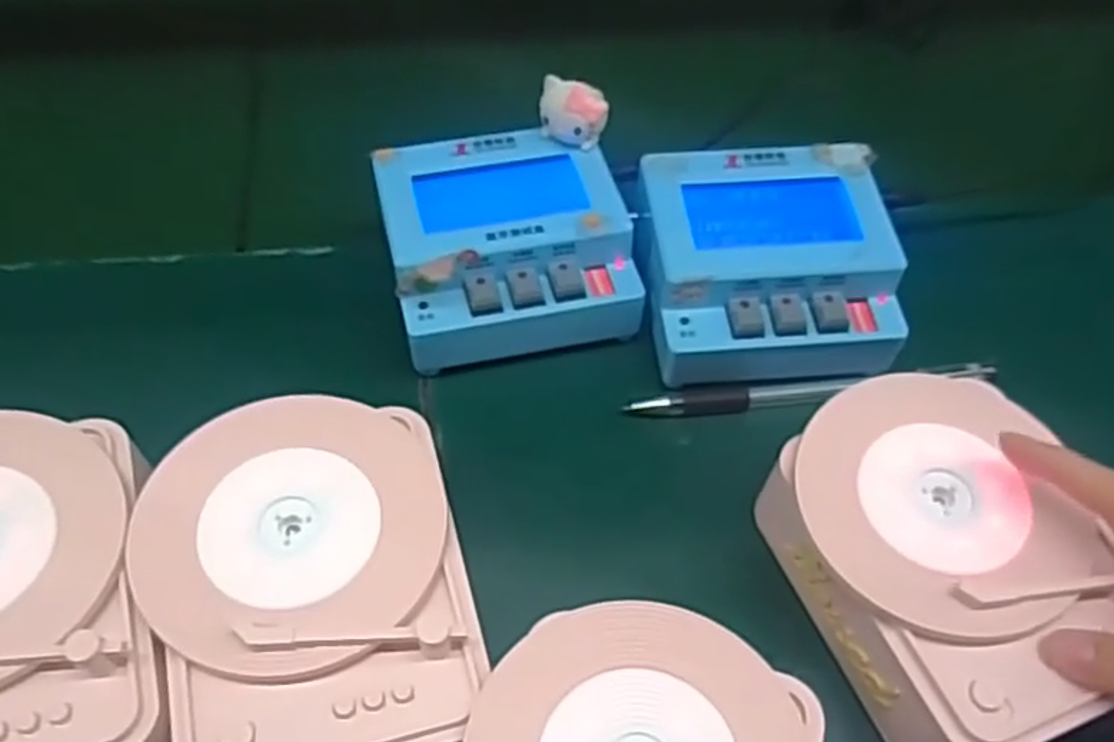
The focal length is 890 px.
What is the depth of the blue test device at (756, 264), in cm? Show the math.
Endpoints: (639, 257), (906, 259)
Actual span ≈ 11.7 cm
Apparent span = sqrt((906 - 639)^2 + (259 - 257)^2) = 267 px
Depth = focal length * actual span / apparent span = 890 * 11.7 / 267 = 39.0 cm
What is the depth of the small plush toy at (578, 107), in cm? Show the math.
Endpoints: (574, 80), (574, 147)
Actual span ≈ 2.9 cm
Apparent span = 147 - 80 = 67 px
Depth = focal length * actual span / apparent span = 890 * 2.9 / 67 = 38.5 cm
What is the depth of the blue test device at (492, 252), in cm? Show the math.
Endpoints: (392, 266), (633, 221)
Actual span ≈ 10.8 cm
Apparent span = sqrt((633 - 392)^2 + (266 - 221)^2) = 245 px
Depth = focal length * actual span / apparent span = 890 * 10.8 / 245 = 39.2 cm
